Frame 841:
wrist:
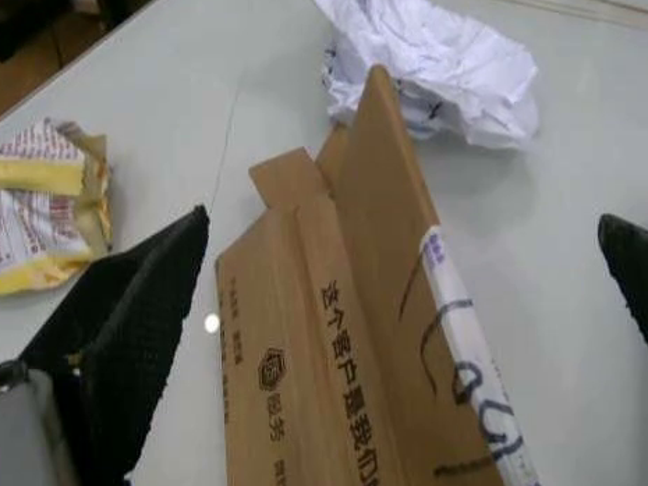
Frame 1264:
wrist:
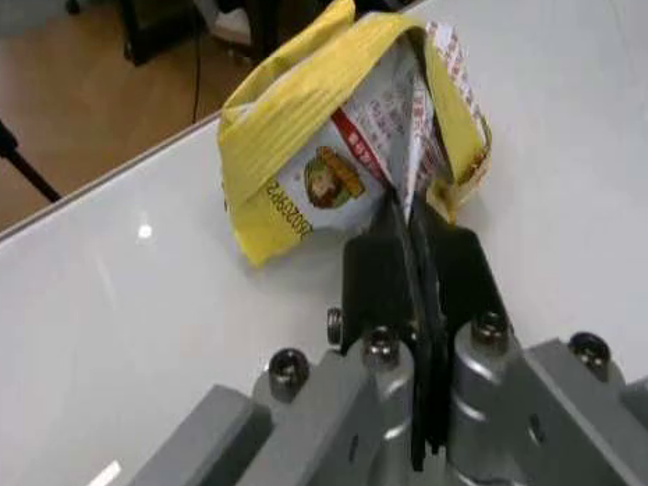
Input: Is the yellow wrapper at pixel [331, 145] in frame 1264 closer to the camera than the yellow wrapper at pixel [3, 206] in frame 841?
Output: Yes
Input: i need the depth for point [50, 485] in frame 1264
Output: ~10.1 centimeters
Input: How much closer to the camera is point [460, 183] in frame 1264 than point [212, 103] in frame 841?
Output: 16.8 centimeters
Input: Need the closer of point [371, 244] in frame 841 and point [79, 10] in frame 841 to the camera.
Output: Point [371, 244] in frame 841
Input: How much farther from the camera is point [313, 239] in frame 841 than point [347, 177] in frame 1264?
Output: 7.4 centimeters
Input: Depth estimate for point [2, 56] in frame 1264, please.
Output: ~187.2 centimeters
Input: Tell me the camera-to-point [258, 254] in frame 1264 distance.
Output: ~13.0 centimeters
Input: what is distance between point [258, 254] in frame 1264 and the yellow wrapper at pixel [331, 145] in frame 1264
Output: ~3.1 centimeters
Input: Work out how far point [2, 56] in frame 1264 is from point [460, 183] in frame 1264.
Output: ~225.9 centimeters
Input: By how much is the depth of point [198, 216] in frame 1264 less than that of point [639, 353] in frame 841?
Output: 4.3 centimeters
